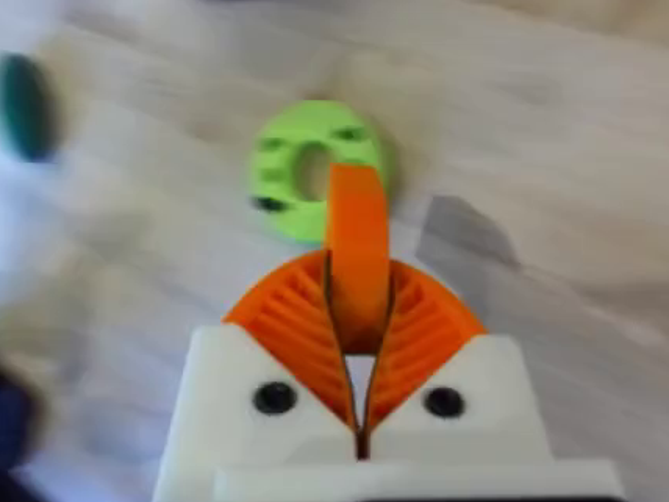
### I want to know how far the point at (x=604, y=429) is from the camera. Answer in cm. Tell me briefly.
About 28.8 cm from the camera.

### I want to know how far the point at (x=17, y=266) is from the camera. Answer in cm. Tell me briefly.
About 48.0 cm from the camera.

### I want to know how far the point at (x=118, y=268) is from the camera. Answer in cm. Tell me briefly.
About 43.4 cm from the camera.

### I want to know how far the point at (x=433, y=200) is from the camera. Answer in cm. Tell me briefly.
About 33.4 cm from the camera.

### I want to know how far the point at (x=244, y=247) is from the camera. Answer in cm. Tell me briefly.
About 38.7 cm from the camera.

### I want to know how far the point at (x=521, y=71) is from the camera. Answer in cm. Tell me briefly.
About 31.8 cm from the camera.

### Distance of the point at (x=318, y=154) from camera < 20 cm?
No

